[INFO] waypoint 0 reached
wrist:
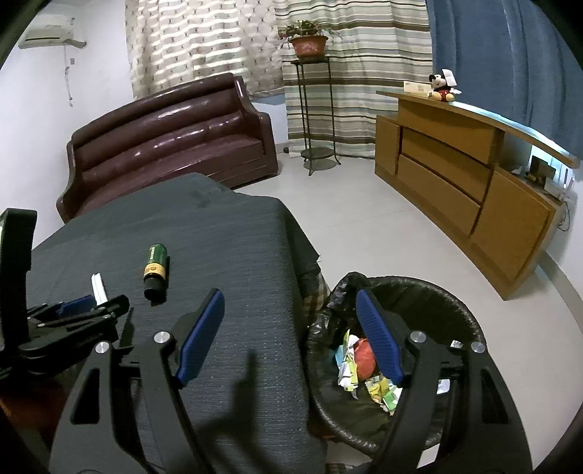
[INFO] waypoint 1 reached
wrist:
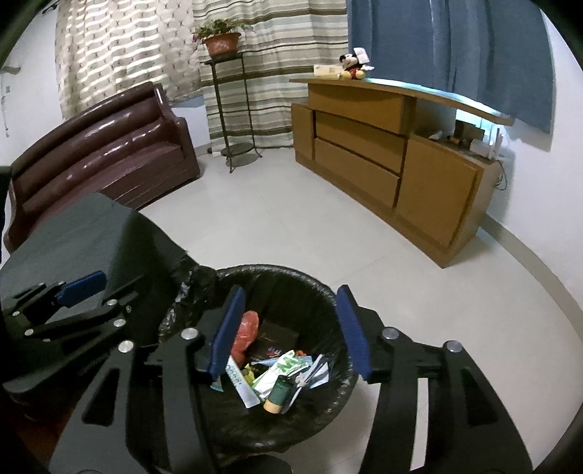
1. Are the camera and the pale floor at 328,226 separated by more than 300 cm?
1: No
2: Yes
1
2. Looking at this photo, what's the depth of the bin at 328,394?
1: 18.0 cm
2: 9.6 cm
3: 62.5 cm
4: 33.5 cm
1
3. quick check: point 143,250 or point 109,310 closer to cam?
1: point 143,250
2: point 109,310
2
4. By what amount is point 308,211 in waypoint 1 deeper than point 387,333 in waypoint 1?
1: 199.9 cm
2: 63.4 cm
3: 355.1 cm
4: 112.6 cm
4
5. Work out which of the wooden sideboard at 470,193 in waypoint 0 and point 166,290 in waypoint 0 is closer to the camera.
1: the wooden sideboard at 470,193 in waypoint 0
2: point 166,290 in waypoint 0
2
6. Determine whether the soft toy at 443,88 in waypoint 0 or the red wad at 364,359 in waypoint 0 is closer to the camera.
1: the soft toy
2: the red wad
2
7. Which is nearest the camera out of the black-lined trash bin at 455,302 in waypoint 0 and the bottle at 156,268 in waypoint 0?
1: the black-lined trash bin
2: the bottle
2
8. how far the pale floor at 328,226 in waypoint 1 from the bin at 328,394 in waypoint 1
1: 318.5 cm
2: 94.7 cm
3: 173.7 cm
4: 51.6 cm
2
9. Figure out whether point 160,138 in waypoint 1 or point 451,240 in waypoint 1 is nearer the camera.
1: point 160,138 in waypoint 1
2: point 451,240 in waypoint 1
2
